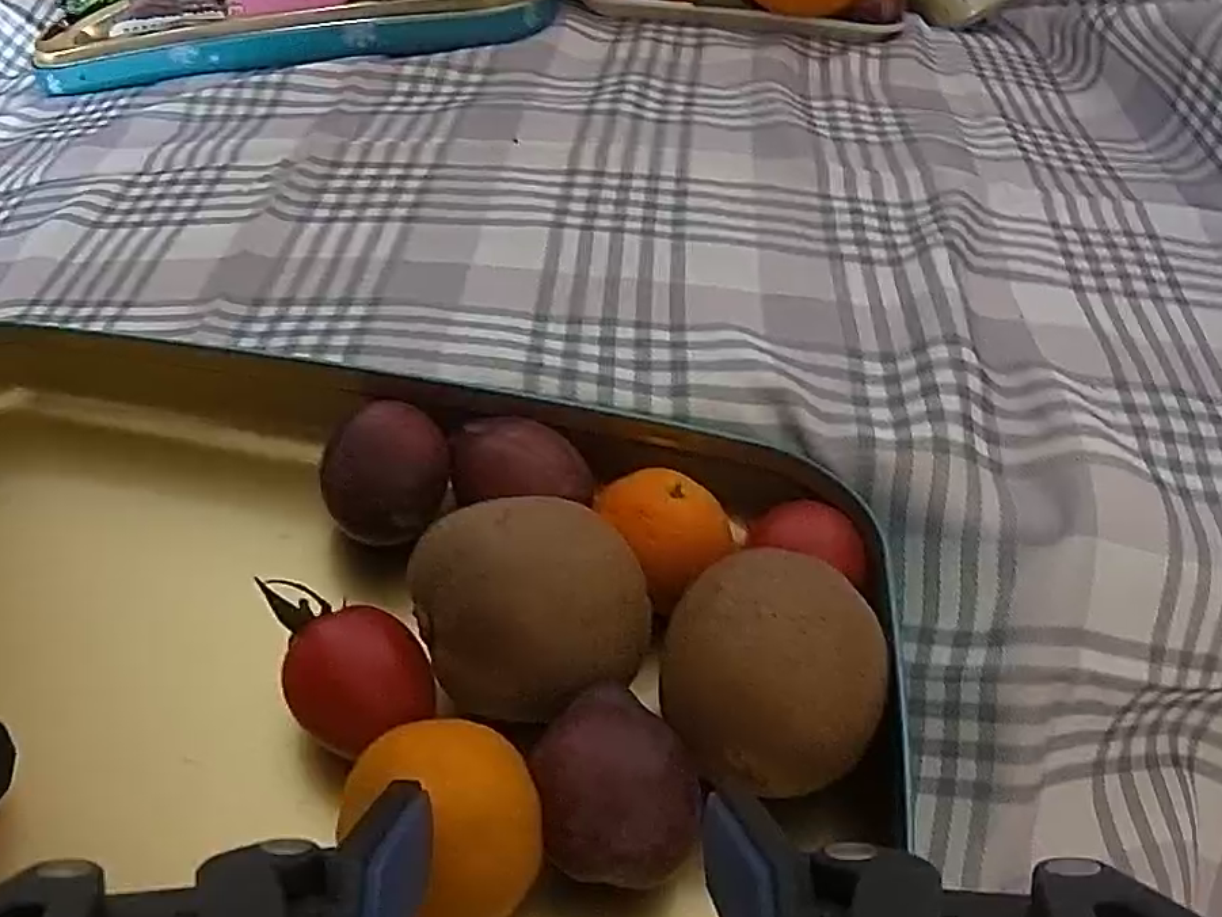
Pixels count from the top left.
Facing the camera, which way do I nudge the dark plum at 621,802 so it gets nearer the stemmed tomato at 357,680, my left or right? right
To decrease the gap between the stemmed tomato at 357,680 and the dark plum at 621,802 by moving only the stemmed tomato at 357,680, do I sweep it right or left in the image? right
